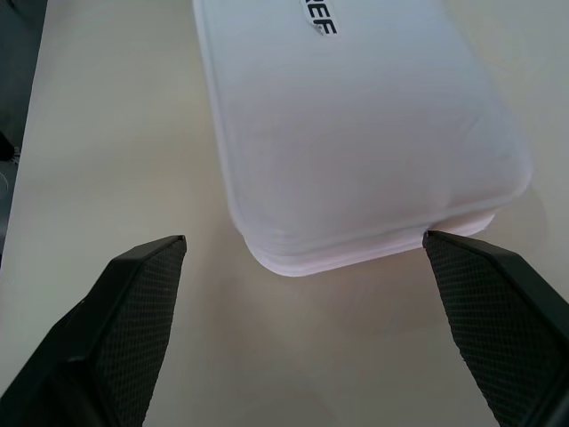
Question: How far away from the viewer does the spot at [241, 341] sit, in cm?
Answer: 10.0 centimetres.

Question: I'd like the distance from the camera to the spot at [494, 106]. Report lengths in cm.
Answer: 10.2 centimetres.

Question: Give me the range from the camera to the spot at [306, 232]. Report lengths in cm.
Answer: 8.7 centimetres.

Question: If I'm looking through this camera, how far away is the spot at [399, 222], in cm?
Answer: 9.0 centimetres.

